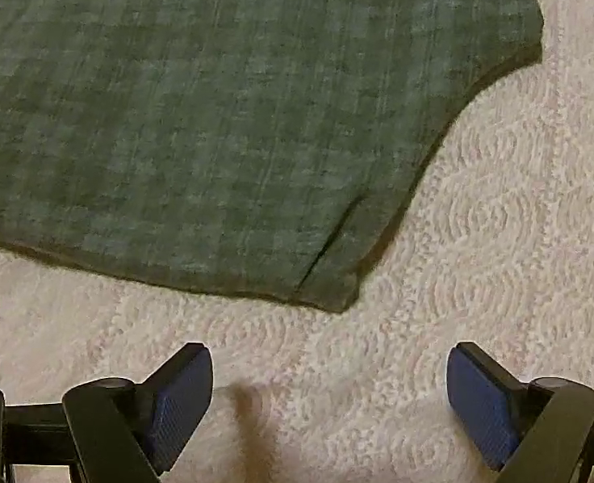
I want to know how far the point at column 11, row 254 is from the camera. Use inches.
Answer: Looks like 8.0 in.
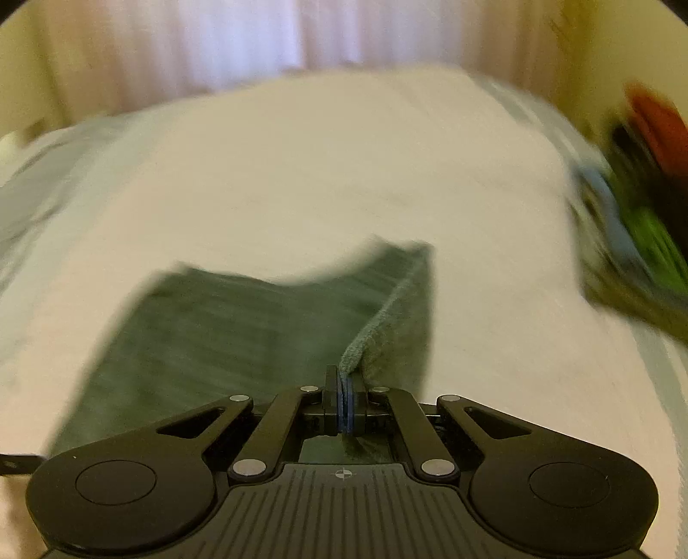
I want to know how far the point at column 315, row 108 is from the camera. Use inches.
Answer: Looks like 23.2 in.
